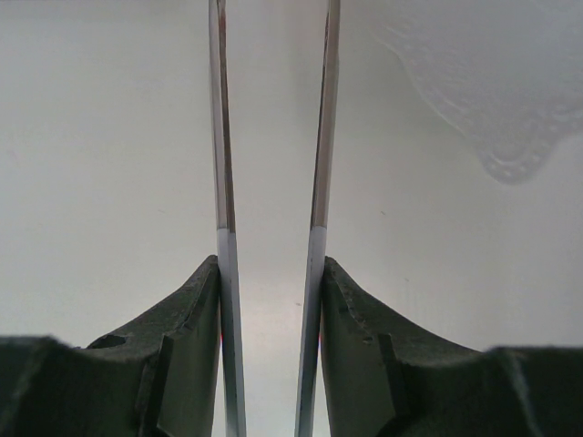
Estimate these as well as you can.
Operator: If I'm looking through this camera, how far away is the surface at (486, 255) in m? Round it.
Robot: 0.24
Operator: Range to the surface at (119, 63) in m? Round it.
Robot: 0.25
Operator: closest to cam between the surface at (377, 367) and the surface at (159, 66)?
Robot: surface at (377, 367)
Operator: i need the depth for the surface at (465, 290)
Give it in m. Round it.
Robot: 0.25
